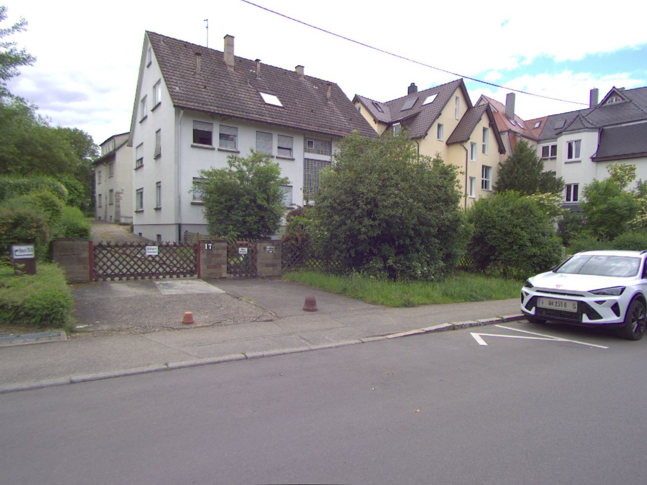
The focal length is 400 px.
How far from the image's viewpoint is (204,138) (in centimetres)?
2038

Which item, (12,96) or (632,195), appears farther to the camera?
(632,195)

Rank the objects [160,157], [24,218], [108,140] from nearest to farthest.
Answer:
[24,218] → [160,157] → [108,140]

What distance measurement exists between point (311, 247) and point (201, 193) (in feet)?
31.1

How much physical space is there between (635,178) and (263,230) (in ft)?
111

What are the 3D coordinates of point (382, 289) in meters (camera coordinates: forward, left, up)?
(7.75, -1.13, -0.88)

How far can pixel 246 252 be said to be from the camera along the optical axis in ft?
40.6

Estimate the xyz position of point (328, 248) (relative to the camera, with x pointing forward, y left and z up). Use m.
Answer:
(12.67, -0.14, -0.18)

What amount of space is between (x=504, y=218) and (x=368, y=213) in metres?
6.68

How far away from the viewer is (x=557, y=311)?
7.12 meters

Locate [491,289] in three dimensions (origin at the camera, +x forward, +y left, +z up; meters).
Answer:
(8.97, -3.71, -1.00)

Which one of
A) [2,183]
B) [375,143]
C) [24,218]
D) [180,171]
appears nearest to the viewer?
[24,218]

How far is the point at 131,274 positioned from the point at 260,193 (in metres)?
10.9

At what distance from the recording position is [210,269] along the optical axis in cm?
827

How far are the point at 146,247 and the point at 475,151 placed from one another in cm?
3050

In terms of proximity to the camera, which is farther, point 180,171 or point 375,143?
point 180,171

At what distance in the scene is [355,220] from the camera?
38.8ft

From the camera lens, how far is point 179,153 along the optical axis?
19.6 metres

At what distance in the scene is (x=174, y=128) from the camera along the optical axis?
1946 cm

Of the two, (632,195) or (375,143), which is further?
(632,195)

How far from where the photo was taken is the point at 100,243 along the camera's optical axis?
1075 centimetres

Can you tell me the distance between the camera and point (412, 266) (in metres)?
10.3

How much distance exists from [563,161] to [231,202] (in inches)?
1413
